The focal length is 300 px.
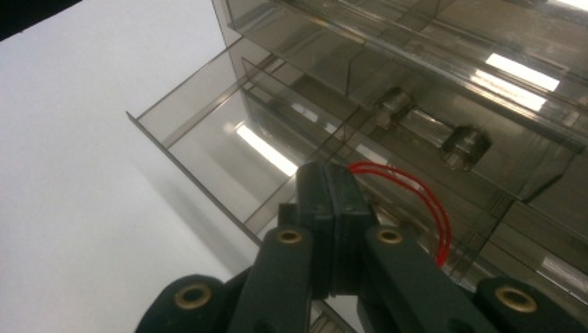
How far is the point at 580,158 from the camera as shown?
7.7 cm

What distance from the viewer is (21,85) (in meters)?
0.259

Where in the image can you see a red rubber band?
[429,201]

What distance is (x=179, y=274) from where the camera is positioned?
6.59 inches

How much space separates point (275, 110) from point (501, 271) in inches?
6.59

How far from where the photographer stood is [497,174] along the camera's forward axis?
96 mm

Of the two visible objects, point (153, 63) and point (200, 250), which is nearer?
point (200, 250)

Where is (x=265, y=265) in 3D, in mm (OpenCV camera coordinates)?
(-6, 20, 62)

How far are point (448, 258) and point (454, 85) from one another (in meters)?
0.109

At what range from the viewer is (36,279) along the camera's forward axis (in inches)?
6.77

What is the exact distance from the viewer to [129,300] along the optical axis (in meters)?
0.162

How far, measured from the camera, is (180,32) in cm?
27.9

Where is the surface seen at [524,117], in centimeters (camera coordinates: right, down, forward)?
(6.1, -1.3, 7.8)

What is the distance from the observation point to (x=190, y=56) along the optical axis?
0.261 m

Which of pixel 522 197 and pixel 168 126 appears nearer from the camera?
pixel 522 197

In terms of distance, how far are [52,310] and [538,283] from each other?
0.839 ft

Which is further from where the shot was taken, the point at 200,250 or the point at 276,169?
the point at 276,169

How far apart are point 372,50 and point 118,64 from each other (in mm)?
247
